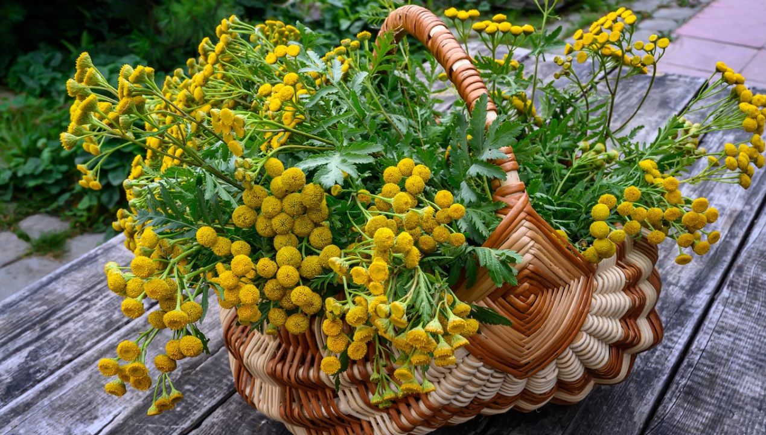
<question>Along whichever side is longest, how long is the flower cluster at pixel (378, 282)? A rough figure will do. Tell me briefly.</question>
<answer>5 in, roughly.</answer>
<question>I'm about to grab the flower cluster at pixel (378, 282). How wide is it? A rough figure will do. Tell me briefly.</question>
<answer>Roughly 3 in.</answer>
